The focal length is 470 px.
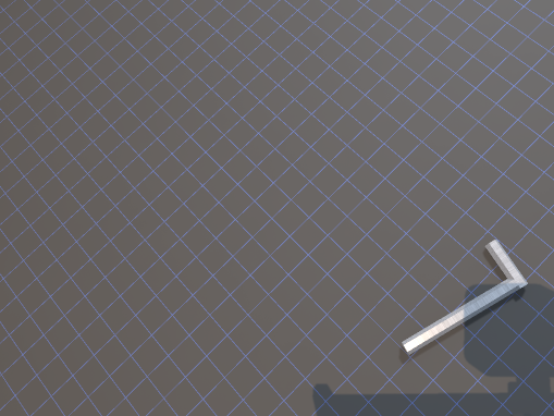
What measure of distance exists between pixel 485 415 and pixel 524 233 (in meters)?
0.108

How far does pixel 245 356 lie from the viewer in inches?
11.27

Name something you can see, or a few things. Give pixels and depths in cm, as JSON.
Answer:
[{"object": "hex key", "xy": [472, 305], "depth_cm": 25.4}]

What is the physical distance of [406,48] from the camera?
32.1cm

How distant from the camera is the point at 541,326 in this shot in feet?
0.811

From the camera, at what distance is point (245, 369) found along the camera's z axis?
28.4 centimetres

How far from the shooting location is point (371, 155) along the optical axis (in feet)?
0.998

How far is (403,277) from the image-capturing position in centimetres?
27.6

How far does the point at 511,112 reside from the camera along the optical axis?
0.289m

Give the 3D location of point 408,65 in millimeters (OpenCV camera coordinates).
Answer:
(93, -98, 317)

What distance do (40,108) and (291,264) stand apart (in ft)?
0.764

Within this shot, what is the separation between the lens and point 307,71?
33.5 cm

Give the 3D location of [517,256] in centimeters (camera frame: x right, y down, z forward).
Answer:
(14.5, 2.9, 26.2)
